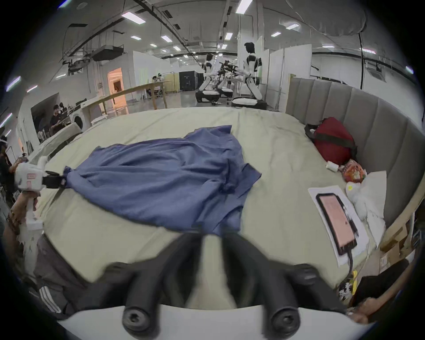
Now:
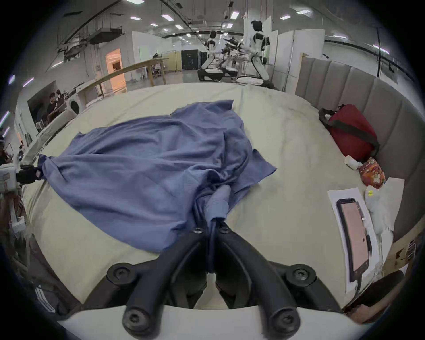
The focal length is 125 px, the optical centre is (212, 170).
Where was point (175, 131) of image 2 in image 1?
[190, 151]
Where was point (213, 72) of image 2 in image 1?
[210, 94]
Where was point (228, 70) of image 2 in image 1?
[224, 91]
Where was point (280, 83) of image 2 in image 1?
[273, 101]
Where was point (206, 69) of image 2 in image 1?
[204, 91]
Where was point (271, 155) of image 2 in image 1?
[262, 166]
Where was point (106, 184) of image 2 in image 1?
[141, 188]
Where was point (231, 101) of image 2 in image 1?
[230, 126]
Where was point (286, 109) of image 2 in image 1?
[276, 128]
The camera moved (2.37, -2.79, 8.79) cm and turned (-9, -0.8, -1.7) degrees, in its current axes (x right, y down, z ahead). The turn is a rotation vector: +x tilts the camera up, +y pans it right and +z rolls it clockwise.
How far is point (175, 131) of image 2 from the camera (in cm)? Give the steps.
In image 1: (190, 151)
Lens distortion: small
With the camera's turn undone = (190, 151) rotated by (9, 0.8, 1.7) degrees = (192, 130)
Disparity in x = 192 - 175 = 17 px
Pixels from centre = 192 - 212 = -20 px
Depth = (focal length × move right - pixels from centre × move ahead) / disparity = (125 × 2.37 - (-20) × 8.79) / 17 = (296.25 - (-175.8)) / 17 = 472.05 / 17 = 27.8 cm
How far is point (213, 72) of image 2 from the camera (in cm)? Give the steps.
In image 1: (210, 94)
Lens distortion: too large to triangulate
Estimated depth ≈ 269.3 cm
